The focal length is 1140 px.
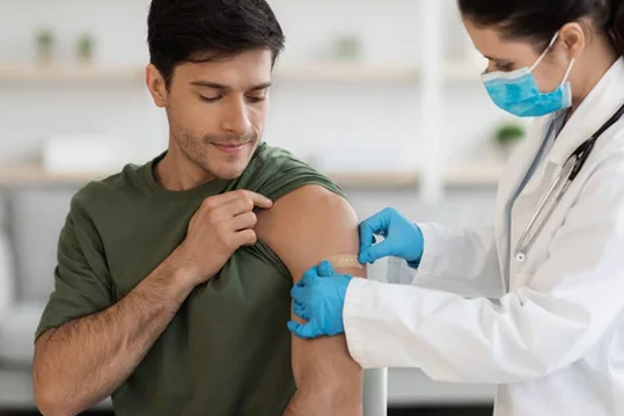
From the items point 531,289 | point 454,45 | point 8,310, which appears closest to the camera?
point 531,289

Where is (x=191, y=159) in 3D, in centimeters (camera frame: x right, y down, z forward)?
(-18, -7, 171)

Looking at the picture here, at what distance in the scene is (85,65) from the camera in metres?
4.79

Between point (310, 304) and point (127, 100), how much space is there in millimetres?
3692

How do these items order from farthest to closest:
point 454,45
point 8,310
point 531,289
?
point 454,45 > point 8,310 > point 531,289

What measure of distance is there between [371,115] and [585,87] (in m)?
3.46

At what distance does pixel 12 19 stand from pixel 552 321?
13.3 feet

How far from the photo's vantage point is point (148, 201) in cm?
172

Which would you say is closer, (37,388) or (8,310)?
(37,388)

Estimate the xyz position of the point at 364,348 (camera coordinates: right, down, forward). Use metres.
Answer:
(0.07, 0.18, 1.50)

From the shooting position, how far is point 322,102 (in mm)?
5035

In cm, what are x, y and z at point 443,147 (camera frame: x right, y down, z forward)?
(59, -27, 508)

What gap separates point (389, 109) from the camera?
5.03 metres

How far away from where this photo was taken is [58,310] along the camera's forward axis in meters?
1.65

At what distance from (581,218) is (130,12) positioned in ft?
12.5

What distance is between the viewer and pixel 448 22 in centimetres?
497

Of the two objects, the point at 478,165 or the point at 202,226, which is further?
the point at 478,165

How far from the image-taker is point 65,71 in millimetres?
4741

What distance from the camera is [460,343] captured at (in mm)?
1444

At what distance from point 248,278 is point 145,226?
0.20 metres

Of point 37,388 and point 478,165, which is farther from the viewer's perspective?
point 478,165

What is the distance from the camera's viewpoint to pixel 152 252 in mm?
1672

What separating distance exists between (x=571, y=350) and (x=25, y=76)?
146 inches
